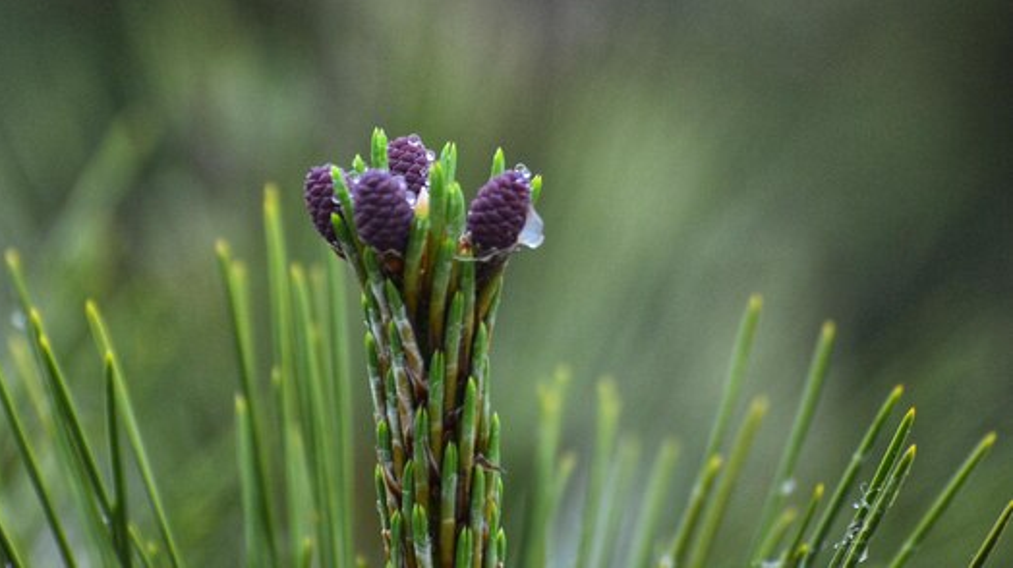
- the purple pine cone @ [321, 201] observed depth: 276mm.
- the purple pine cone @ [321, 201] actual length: 12mm.
